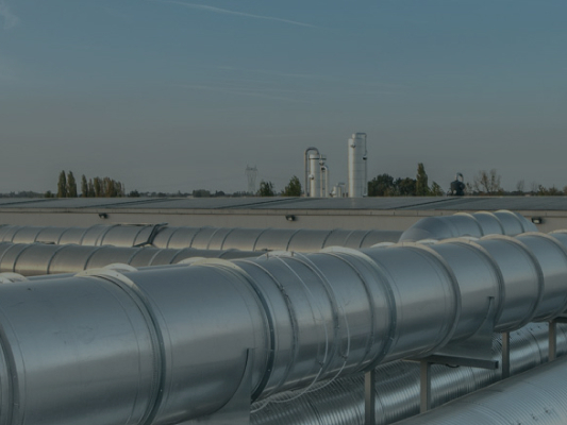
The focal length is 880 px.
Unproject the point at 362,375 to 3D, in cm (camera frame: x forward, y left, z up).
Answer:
(921, -83, -171)

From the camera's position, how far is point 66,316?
506cm

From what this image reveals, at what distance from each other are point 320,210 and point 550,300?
73.0ft

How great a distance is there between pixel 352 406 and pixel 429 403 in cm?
78

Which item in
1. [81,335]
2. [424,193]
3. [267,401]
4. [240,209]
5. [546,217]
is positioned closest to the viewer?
[81,335]

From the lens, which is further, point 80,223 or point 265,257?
point 80,223

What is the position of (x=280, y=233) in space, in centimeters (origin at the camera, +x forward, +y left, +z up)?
(1799, 5, -42)

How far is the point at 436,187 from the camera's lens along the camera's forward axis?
78422mm

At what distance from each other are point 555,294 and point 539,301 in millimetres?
385

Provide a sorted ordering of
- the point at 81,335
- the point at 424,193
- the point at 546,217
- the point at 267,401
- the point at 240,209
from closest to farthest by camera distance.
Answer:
the point at 81,335 → the point at 267,401 → the point at 546,217 → the point at 240,209 → the point at 424,193

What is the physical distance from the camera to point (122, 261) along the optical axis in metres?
13.5

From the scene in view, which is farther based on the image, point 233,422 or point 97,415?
point 233,422

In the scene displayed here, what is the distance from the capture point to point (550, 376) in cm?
814

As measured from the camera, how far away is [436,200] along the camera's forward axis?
125 feet

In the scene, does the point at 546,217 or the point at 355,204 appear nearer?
the point at 546,217

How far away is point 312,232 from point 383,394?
8.42m

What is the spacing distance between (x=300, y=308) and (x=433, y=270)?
1.89 meters

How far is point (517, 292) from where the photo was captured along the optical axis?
8600 mm

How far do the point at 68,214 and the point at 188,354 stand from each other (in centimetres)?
3468

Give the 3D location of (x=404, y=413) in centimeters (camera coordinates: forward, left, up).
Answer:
(967, -135, -223)

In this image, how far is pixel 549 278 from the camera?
9.12m

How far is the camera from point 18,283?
214 inches

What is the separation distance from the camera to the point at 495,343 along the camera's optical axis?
436 inches
